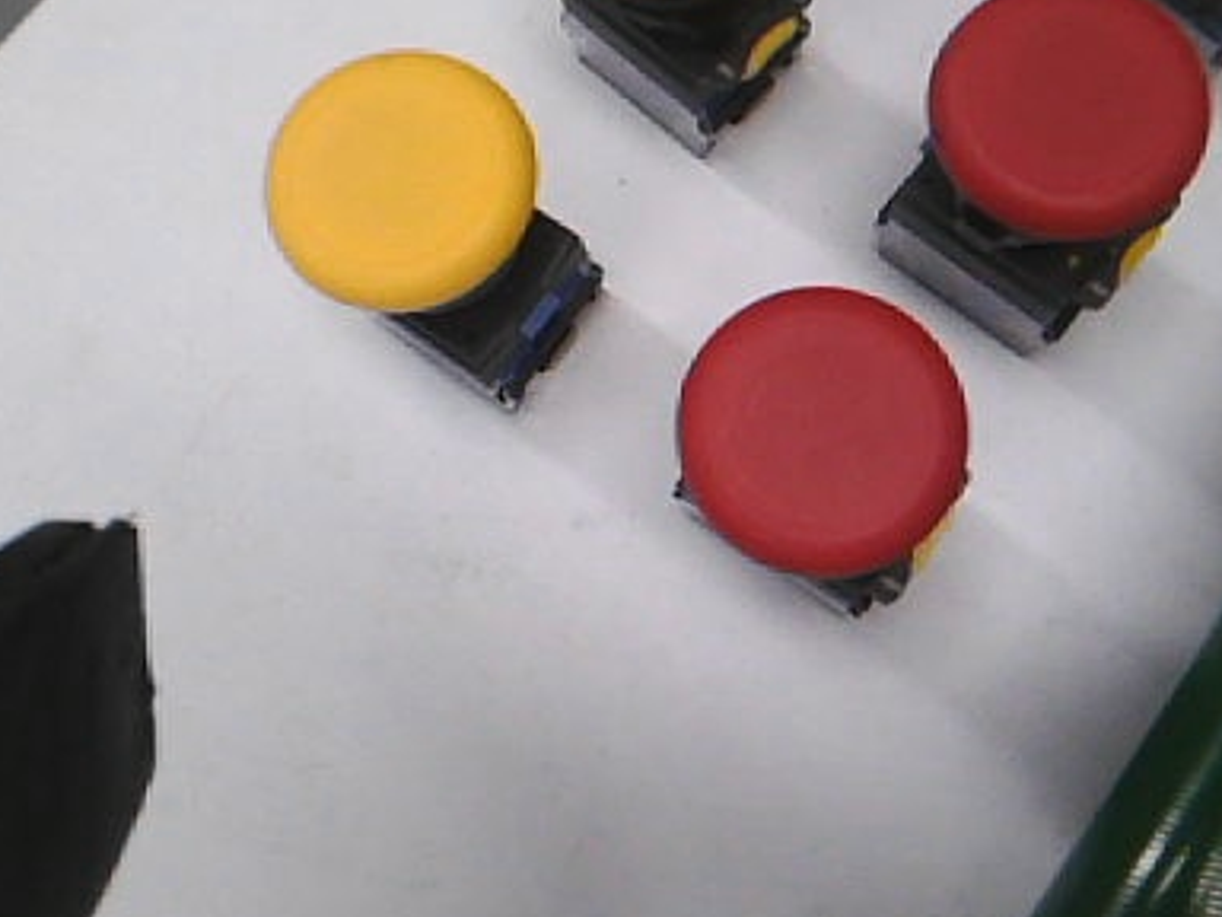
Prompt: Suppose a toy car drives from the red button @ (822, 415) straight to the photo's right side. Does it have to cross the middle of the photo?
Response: no

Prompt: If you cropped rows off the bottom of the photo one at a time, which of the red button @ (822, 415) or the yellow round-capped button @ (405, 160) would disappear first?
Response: the red button

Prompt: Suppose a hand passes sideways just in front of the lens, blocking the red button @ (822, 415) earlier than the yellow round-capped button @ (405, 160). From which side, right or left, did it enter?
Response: right

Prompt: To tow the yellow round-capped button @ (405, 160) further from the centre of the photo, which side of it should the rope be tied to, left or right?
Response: left

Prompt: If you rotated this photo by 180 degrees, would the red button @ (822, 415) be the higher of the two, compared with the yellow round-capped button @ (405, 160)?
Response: yes

